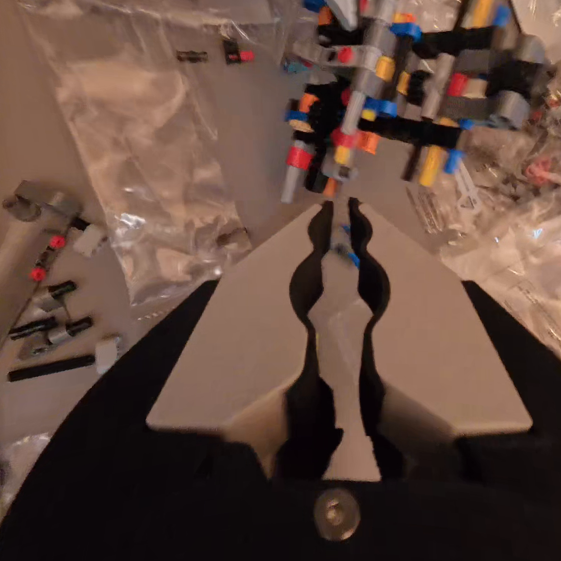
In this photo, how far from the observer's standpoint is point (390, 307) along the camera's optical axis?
8.5 cm

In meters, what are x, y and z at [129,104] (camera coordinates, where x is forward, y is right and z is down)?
(0.210, -0.076, -0.092)

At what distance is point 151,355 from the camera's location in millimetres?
82

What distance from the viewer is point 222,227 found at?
8.01 inches

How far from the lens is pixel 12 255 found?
0.644 feet

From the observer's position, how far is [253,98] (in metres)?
0.217

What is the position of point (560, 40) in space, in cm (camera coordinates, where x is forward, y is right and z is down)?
(23.3, 19.8, -17.0)

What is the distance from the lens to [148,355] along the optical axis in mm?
82

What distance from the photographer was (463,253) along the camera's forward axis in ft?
0.671

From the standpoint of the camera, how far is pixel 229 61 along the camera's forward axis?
21.6 cm

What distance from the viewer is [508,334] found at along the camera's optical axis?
0.248ft

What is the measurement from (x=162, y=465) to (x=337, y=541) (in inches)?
1.12

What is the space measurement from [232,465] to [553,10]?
34.8 centimetres

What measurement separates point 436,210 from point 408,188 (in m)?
0.020

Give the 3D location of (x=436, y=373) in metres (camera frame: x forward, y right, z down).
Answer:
(0.070, 0.029, 0.017)
